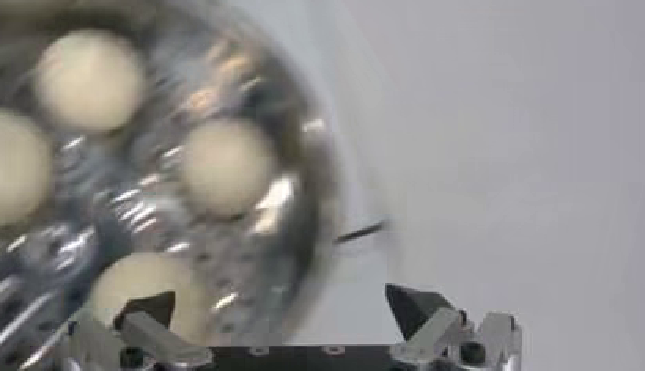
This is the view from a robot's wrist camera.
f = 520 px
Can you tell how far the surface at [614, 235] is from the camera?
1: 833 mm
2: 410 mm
2: 410 mm
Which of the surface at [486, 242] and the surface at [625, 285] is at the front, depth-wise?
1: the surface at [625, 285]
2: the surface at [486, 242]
1: the surface at [625, 285]
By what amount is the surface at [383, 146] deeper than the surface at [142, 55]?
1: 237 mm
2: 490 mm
1: 237 mm
